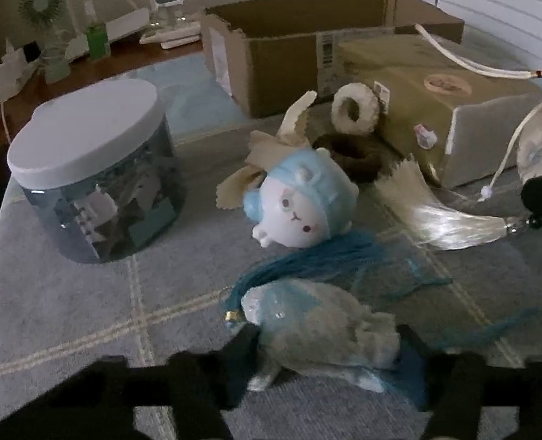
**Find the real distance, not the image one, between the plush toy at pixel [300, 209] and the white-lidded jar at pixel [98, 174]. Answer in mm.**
100

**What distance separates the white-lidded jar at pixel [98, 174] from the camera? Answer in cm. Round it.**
18

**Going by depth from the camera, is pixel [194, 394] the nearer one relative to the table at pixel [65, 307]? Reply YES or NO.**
YES

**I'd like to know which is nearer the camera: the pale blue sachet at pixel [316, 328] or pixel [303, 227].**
pale blue sachet at pixel [316, 328]

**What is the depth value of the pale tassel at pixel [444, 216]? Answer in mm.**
195

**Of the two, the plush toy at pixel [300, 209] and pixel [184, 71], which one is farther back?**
pixel [184, 71]

